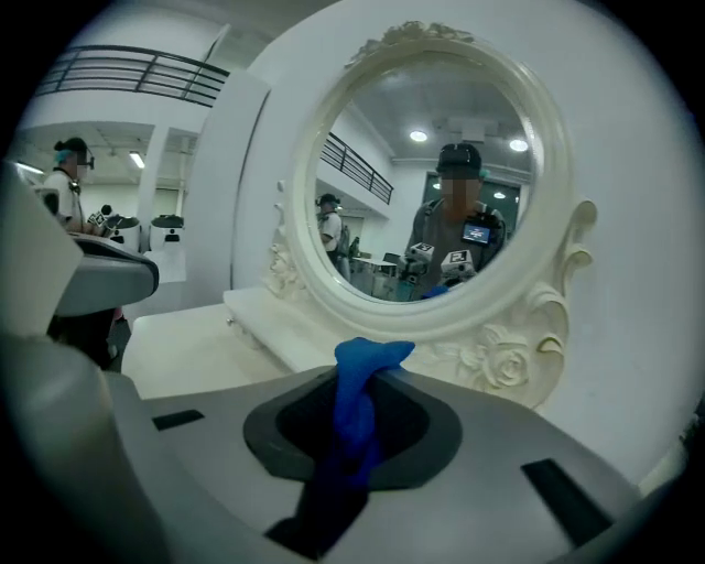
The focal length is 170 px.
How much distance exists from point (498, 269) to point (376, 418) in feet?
0.688

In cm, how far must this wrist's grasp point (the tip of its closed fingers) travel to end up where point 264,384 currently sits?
5.3

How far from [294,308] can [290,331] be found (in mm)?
94

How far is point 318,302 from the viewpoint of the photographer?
0.336m

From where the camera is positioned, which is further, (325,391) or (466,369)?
(466,369)

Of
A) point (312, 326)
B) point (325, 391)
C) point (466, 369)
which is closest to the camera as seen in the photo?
point (325, 391)

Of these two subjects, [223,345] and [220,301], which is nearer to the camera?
[223,345]

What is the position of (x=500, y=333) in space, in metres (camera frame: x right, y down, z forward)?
(0.183, 0.064, 0.162)

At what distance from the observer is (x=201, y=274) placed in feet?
2.221

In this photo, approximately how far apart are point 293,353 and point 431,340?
221 millimetres

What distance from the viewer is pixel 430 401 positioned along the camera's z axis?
0.190 ft

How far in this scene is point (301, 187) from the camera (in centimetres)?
37.2

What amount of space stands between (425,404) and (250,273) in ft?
2.593

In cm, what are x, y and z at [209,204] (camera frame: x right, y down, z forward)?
(-70.0, -38.0, 61.9)

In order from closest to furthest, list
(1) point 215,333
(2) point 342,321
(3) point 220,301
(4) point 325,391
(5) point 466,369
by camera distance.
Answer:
1. (4) point 325,391
2. (5) point 466,369
3. (2) point 342,321
4. (1) point 215,333
5. (3) point 220,301

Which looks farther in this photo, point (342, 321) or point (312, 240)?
point (312, 240)

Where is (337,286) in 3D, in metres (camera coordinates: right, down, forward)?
(-0.030, 0.010, 0.321)

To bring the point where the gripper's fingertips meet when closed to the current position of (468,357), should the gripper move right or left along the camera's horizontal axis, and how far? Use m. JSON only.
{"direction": "right", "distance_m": 0.164}

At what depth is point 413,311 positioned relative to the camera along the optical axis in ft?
0.765

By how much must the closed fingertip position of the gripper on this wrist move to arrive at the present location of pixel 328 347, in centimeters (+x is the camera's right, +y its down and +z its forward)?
(-4.0, 7.2, 19.7)

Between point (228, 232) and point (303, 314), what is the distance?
0.715 meters

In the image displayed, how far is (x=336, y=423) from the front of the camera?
3.32 inches

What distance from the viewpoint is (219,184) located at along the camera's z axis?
62.3 centimetres

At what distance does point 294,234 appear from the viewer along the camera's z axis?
14.39 inches

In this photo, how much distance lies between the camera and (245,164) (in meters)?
0.665

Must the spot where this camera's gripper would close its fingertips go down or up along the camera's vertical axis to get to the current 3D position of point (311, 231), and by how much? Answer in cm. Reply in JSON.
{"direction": "up", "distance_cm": 17.2}

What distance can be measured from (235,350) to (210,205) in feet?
2.337
